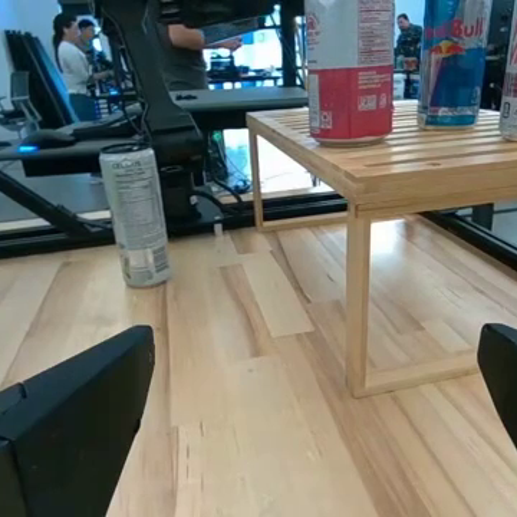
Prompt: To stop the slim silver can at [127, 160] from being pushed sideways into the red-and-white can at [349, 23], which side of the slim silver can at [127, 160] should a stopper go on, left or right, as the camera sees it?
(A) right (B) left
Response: A

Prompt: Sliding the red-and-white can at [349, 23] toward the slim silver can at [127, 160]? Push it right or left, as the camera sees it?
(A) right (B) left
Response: B

